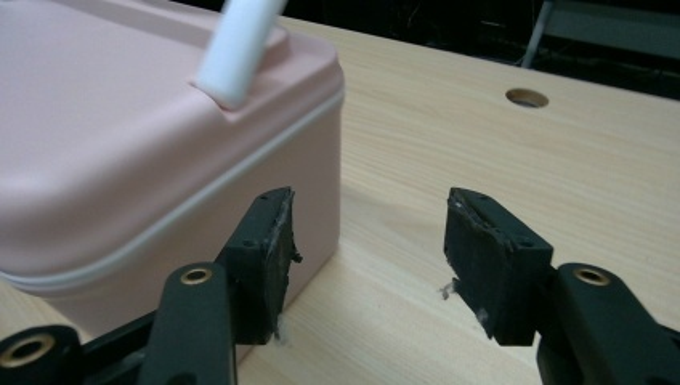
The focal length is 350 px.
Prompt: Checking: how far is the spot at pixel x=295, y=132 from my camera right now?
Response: approx. 15.2cm

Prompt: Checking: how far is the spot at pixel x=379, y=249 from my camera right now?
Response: approx. 26.2cm

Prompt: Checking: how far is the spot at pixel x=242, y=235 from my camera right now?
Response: approx. 7.5cm

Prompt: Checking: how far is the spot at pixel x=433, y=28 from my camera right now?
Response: approx. 209.9cm

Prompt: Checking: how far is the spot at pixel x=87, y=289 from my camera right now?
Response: approx. 10.4cm

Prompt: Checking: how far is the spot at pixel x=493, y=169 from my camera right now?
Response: approx. 32.6cm

